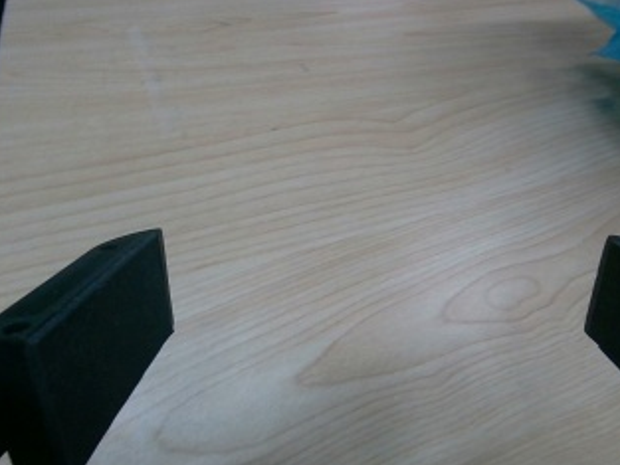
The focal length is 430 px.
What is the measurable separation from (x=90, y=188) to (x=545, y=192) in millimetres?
211

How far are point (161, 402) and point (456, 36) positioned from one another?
325mm

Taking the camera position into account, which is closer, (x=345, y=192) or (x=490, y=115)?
(x=345, y=192)

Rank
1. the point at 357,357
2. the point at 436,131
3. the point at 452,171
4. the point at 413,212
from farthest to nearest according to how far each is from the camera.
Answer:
1. the point at 436,131
2. the point at 452,171
3. the point at 413,212
4. the point at 357,357

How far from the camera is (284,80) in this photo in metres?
0.27

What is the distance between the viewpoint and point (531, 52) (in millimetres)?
315

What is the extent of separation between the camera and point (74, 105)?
0.783ft

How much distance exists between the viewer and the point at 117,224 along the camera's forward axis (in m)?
0.18

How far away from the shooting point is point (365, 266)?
0.551 feet

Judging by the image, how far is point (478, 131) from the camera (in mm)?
237

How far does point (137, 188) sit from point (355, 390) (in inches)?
5.09

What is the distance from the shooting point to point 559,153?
0.738ft

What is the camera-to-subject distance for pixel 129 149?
21.4 cm

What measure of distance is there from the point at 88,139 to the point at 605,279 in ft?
0.73

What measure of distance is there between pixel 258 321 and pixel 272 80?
0.17 m

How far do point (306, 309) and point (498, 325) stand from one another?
69 millimetres

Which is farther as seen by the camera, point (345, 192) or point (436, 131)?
point (436, 131)

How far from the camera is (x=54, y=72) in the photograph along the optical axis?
263 millimetres

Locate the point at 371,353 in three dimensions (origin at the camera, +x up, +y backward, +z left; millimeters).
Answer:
(-40, -142, -21)

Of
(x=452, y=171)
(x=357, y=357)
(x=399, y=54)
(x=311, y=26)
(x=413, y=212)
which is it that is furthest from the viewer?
(x=311, y=26)

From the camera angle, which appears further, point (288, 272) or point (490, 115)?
point (490, 115)

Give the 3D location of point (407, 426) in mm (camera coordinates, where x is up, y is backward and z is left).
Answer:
(-58, -126, -29)

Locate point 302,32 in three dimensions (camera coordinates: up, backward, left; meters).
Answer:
(0.148, -0.319, 0.005)
